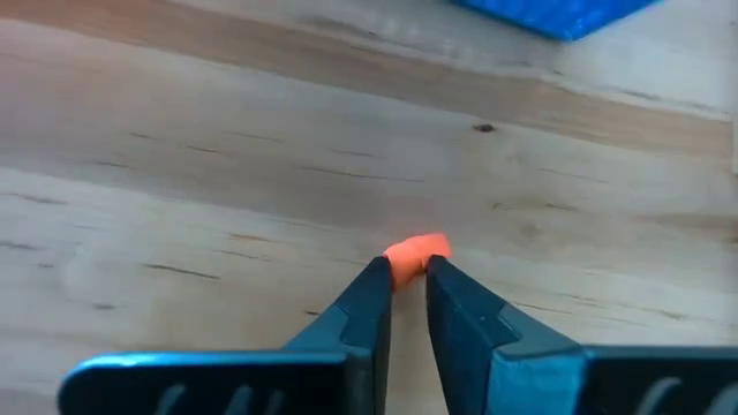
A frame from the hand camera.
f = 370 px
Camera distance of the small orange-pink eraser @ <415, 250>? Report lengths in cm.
11.1 cm
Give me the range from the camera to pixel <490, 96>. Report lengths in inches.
4.9 in
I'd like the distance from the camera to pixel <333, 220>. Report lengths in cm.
11.3 cm
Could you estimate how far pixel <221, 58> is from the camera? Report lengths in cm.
11.6 cm
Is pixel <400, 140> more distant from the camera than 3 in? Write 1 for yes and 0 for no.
1
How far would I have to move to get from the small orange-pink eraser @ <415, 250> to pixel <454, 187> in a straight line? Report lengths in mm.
25 mm
